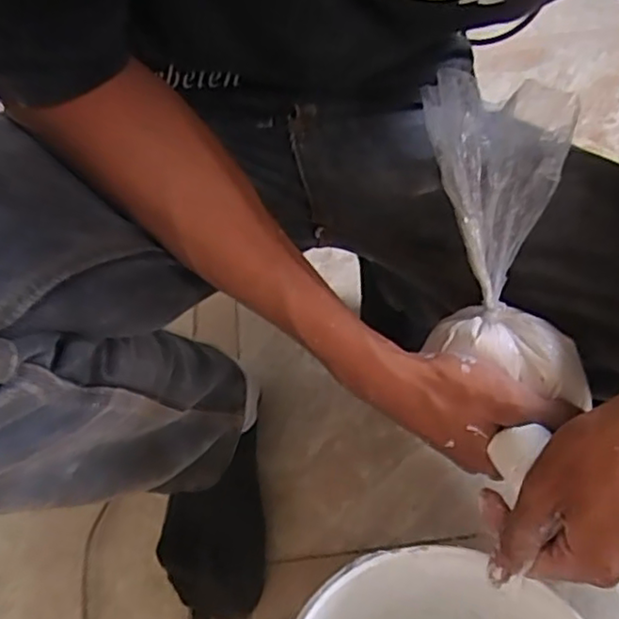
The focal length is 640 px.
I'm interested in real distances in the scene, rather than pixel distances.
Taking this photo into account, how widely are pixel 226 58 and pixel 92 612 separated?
1.468ft

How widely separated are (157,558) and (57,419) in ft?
1.010

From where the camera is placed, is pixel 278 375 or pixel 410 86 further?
pixel 278 375

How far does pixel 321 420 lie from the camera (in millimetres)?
637

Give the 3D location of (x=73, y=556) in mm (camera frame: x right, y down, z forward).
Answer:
(-207, 216, 557)

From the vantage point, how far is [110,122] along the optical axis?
1.029 feet

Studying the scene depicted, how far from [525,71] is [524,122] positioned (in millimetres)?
729

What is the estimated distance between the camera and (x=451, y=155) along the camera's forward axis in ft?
1.305

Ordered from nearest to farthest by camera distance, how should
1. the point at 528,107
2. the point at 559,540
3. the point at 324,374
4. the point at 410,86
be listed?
the point at 559,540
the point at 528,107
the point at 410,86
the point at 324,374

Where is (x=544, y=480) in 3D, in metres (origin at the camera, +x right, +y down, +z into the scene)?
(0.120, 0.087, 0.324)

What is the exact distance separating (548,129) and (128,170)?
0.238 metres

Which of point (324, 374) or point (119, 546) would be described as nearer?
point (119, 546)

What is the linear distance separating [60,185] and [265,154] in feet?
0.551

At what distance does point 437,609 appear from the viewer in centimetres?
45.5

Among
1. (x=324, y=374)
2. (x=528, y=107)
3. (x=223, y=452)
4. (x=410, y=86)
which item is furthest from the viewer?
(x=324, y=374)

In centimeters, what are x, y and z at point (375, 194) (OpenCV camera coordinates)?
(4.7, -8.1, 44.8)

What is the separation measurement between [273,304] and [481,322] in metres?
0.133

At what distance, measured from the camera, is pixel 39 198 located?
291 millimetres

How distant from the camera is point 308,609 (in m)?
0.351

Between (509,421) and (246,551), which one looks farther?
(246,551)

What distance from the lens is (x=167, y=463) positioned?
463mm

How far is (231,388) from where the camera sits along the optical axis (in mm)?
542

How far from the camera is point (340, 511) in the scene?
57.6 centimetres
